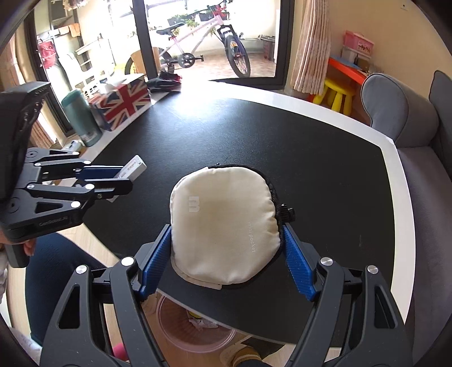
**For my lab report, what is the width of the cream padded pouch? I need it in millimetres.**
I'd put it at 68 mm.

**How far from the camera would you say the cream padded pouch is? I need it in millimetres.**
The camera is 105 mm from the cream padded pouch.

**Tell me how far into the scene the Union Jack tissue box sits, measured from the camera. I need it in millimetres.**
The camera is 376 mm from the Union Jack tissue box.

